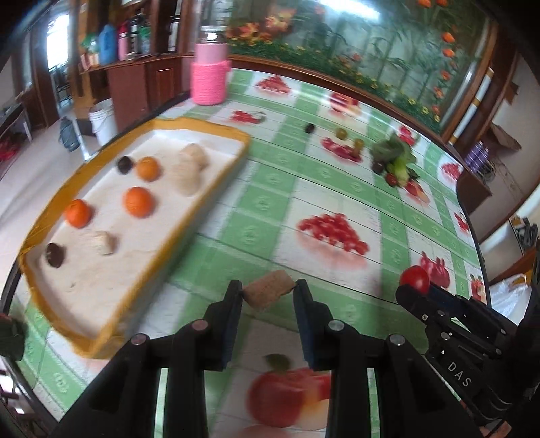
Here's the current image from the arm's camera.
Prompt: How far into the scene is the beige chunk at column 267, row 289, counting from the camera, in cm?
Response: 11

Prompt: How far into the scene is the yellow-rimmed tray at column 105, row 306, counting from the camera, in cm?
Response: 14

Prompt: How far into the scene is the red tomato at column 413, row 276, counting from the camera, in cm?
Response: 14

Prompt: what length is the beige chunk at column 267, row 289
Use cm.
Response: 3

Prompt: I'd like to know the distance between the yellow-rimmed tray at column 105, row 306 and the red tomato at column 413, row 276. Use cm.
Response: 27

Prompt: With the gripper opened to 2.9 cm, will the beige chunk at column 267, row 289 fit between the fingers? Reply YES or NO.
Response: YES

